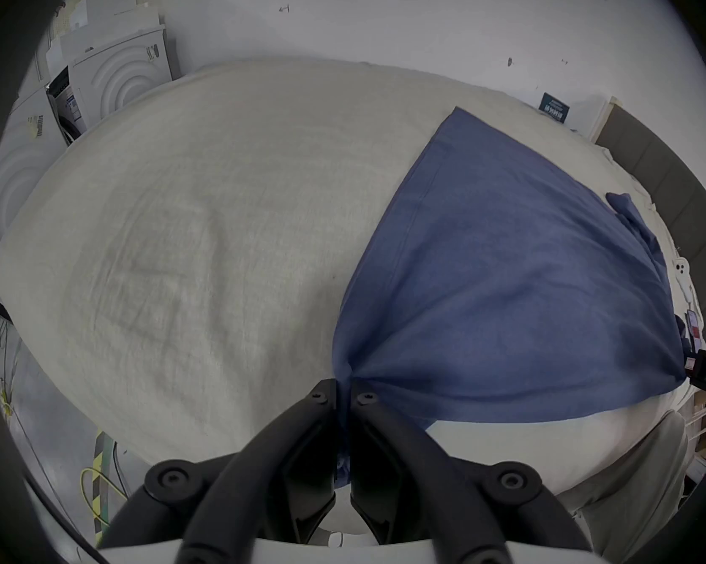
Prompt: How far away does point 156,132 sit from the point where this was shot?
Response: 258 millimetres

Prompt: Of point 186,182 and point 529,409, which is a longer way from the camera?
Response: Point 186,182

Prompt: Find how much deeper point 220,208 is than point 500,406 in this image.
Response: 59 millimetres

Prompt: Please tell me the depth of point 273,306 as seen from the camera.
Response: 133 millimetres

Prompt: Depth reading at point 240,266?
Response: 145 millimetres

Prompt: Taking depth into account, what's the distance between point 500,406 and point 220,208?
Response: 244 millimetres

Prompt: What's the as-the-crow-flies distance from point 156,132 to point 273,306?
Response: 410 millimetres

